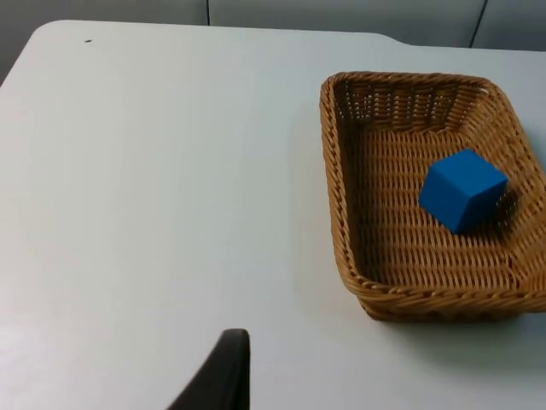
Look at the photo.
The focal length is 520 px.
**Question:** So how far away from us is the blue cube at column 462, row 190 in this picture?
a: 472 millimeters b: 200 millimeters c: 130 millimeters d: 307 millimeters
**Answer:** a

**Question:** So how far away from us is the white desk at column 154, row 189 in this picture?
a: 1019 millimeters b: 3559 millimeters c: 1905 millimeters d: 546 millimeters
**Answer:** d

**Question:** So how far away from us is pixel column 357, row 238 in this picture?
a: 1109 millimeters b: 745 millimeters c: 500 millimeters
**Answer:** c

